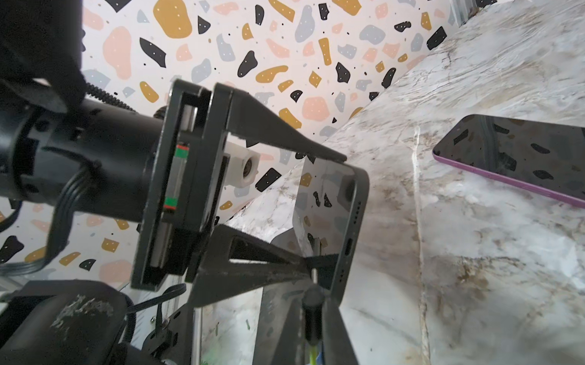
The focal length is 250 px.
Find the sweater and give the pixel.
I can't find the sweater in this picture.

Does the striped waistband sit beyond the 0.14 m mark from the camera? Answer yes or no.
I don't see a striped waistband.

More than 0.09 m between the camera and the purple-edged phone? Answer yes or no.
Yes

